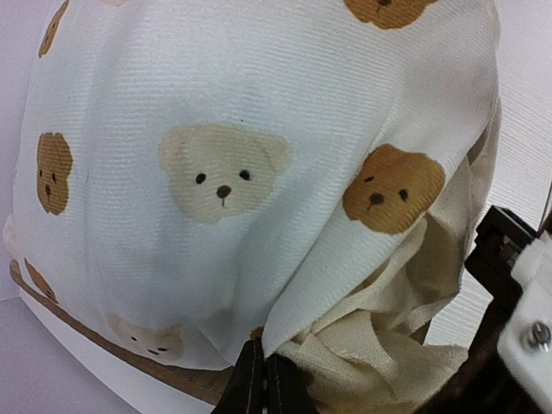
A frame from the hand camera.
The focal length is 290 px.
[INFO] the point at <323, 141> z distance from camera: 3 in
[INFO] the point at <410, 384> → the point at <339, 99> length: 4 in
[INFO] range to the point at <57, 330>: 16 in
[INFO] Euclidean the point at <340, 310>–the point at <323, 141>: 2 in
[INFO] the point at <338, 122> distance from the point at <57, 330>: 22 in
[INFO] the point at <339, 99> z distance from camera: 3 in
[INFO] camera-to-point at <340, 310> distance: 3 in
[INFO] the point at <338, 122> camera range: 3 in
